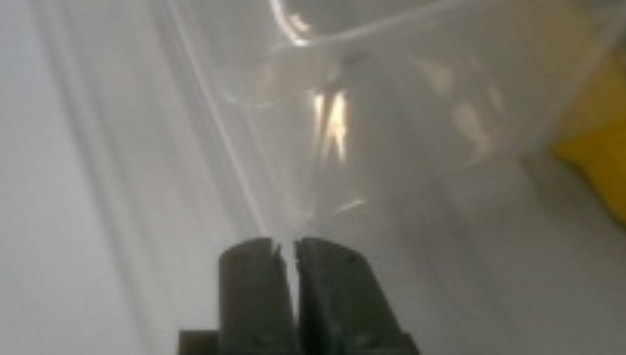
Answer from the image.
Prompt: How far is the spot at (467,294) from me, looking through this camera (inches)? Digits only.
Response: 7.7

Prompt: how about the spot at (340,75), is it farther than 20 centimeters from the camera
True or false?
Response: False.

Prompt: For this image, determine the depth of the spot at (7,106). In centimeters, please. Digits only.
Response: 20.8

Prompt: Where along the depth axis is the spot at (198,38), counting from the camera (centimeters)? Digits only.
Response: 22.7

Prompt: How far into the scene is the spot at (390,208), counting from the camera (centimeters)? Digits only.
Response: 20.6

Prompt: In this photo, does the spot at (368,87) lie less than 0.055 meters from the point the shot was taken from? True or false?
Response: False.

